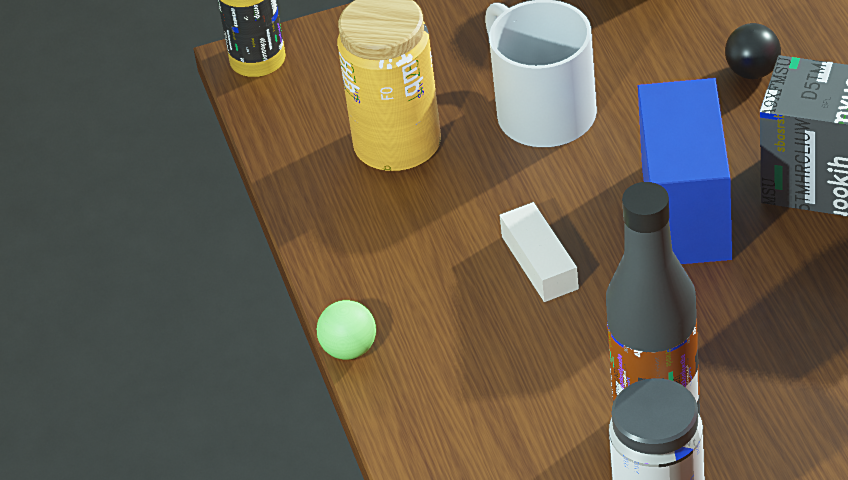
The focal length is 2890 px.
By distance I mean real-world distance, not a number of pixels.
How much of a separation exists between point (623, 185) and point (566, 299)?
123 millimetres

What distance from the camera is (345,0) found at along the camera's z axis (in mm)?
3333

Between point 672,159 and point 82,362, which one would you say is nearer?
point 672,159

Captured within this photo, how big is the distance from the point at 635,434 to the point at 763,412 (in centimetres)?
17.0

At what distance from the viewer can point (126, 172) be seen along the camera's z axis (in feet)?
10.40

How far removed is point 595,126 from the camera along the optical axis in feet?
7.36

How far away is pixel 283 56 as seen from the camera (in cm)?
232.7

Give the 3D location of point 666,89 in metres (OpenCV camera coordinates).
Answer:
(0.180, -0.111, 2.139)

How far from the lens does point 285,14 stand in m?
3.33

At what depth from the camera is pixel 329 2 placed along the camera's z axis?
10.936 ft

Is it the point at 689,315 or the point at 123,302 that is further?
the point at 123,302

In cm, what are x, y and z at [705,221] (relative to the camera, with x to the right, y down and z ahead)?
(20.5, -1.3, 210.1)

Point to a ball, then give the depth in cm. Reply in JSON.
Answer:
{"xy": [346, 330], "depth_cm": 206.9}

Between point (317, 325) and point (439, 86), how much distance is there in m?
0.29

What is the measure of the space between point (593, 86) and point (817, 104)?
7.98 inches

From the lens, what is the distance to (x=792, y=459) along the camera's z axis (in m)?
2.00

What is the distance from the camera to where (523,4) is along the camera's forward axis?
7.299 feet

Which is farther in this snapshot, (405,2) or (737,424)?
(405,2)
